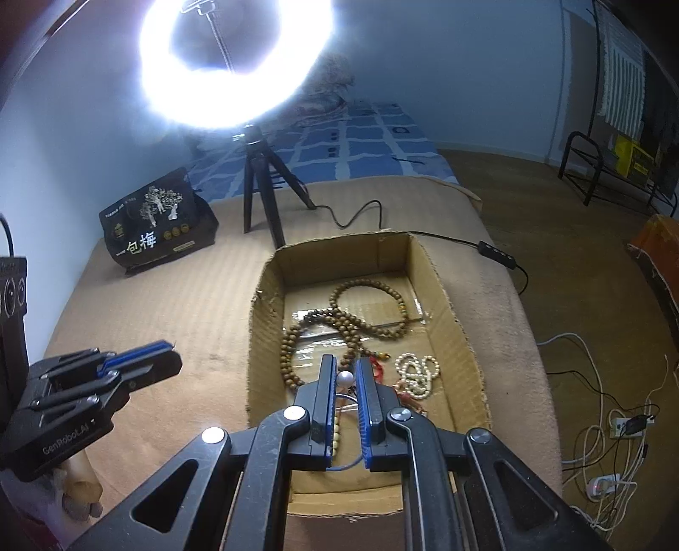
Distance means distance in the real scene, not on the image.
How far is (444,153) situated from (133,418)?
1769 mm

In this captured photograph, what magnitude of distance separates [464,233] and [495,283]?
10.6 cm

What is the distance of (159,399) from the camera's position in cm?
25.0

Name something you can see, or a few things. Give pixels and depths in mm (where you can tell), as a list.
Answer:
- floor [566,392]
- black tripod [265,185]: 333 mm
- black printed bag [153,224]: 377 mm
- white bead bracelet [418,374]

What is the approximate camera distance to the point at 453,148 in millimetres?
1395

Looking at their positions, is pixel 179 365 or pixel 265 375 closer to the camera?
pixel 179 365

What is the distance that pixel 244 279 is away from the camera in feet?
1.195

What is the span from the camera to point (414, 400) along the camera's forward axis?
0.203 metres

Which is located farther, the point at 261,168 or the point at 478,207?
the point at 478,207

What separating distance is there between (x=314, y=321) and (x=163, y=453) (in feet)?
0.813

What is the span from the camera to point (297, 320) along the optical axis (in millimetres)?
293

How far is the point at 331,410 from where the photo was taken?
0.283ft

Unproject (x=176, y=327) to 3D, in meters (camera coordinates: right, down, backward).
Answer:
(-0.238, 0.048, -0.320)

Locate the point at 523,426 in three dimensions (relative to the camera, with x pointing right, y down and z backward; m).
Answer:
(0.185, 0.135, -0.193)

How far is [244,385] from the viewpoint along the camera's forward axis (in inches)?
10.16

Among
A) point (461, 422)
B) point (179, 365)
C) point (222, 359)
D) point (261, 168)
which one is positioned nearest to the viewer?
point (179, 365)

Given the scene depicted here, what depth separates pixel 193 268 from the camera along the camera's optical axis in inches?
15.65

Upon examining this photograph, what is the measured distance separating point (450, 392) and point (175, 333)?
0.350 m
